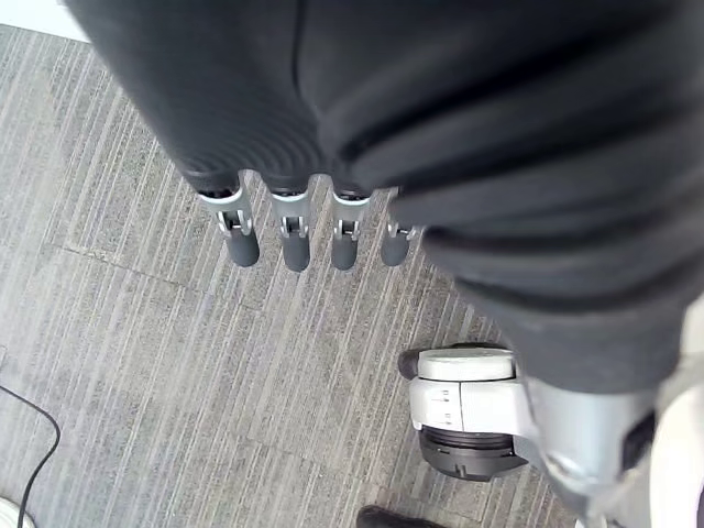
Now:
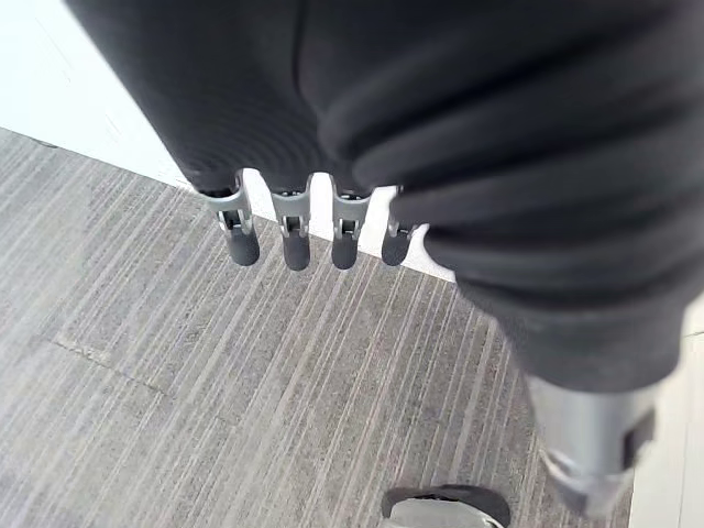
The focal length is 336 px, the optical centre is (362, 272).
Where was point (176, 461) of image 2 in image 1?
[212, 344]
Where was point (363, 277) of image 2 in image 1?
hidden
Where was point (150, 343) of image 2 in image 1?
[159, 241]
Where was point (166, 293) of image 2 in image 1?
[161, 187]
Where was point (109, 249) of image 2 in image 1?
[87, 143]
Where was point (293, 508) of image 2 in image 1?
[323, 373]
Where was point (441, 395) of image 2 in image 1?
hidden
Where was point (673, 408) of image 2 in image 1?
hidden
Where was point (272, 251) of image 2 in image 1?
hidden
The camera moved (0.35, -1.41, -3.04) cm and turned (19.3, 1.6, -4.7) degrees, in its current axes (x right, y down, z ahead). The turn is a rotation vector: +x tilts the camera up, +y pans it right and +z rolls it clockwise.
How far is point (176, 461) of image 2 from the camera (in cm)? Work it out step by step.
Match in image 1: (212, 344)
Lens distortion: small
With the camera's turn undone = (212, 344) rotated by (-19.3, -1.6, 4.7) degrees = (167, 463)
Disparity in x = 167 − 176 = -9 px, too small to triangulate
Depth by eye ≈ 54.3 cm
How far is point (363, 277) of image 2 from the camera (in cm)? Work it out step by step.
Match in image 1: hidden, so can't triangulate
Depth by eye ≈ 64.7 cm
